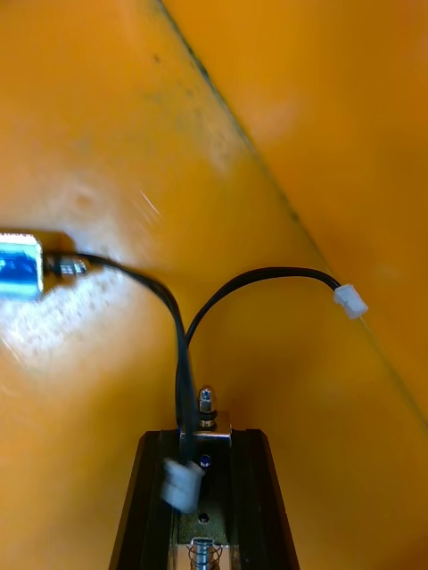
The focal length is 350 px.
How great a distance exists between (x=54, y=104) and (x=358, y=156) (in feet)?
0.274

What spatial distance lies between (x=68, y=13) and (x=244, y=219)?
0.243ft

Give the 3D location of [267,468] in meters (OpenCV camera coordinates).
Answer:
(0.015, 0.047, 0.085)

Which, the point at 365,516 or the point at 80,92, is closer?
the point at 80,92

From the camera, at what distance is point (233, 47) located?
92 millimetres

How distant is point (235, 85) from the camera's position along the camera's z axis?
0.318 ft

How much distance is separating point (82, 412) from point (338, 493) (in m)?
0.089

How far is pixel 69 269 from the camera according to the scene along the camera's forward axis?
93 mm

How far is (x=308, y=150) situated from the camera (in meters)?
0.097

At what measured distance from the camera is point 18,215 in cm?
9.8

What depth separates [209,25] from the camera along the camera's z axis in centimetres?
9.2

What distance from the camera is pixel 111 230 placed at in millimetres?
101

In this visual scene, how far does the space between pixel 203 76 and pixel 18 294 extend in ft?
0.256

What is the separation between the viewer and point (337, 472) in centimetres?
11.6

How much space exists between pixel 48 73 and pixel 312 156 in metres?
0.076

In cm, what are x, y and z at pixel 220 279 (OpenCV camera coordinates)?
(0.5, 0.1, 10.5)

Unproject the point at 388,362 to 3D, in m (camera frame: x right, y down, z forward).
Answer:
(0.060, 0.028, 0.113)

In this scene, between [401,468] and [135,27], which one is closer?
[135,27]

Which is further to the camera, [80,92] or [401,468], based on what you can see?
[401,468]

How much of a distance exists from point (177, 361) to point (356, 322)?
0.189 feet

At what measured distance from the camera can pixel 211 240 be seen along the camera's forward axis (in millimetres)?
104
